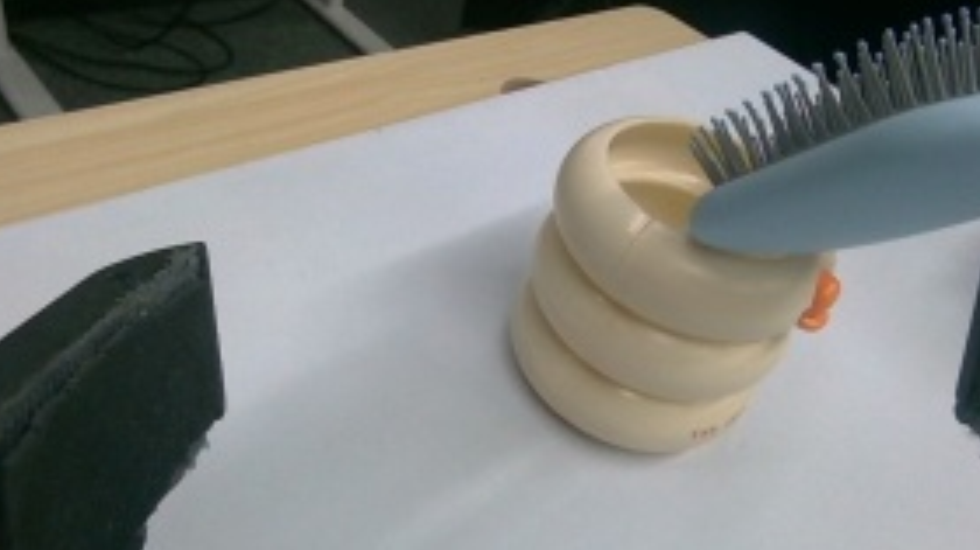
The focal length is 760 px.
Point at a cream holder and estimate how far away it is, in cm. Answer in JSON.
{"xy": [659, 317], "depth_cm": 24.8}
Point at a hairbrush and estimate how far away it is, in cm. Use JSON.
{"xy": [967, 124], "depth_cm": 15.3}
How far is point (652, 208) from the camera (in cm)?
31.7
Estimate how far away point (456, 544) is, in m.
0.25
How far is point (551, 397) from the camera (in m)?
0.29
